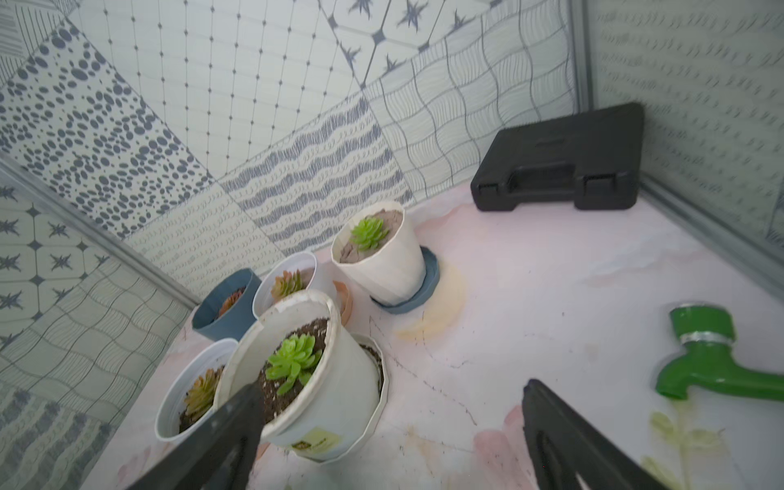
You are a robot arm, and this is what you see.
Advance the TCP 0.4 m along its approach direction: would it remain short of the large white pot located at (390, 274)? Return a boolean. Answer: False
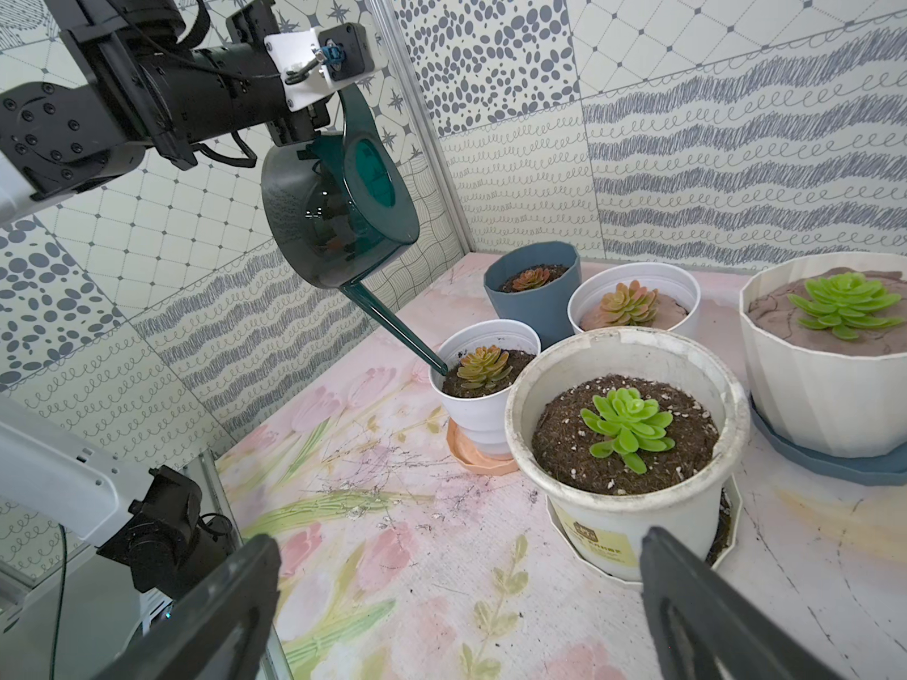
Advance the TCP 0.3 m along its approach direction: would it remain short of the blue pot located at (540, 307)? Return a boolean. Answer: True
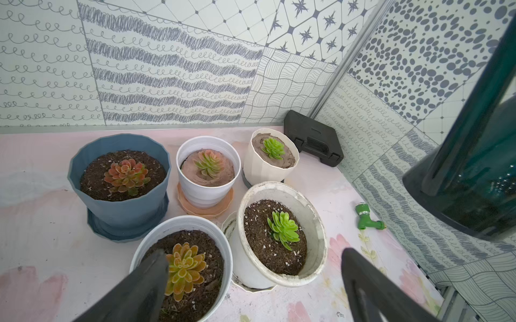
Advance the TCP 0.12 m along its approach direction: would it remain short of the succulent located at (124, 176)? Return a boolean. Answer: True
